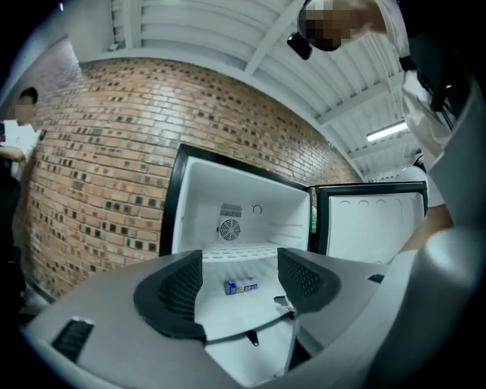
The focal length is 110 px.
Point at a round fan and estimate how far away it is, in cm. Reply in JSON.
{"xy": [230, 230], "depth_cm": 42.0}
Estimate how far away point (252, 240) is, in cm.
45.7
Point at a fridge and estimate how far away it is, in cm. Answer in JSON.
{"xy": [228, 208], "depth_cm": 44.3}
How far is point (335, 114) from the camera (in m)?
1.41
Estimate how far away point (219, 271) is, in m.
0.39
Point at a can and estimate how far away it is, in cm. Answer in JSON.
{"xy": [235, 286], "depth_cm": 35.4}
